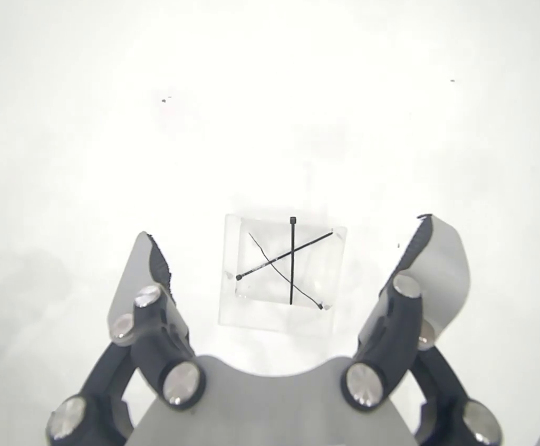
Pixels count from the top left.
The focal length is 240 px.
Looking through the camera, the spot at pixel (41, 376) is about 299 mm away.
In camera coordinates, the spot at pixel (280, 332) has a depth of 240 mm.
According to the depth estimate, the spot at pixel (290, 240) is 220 mm from the camera.
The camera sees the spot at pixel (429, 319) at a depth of 75 mm.
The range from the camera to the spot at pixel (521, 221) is 184 mm.
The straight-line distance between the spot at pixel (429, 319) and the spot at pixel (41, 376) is 407 mm.
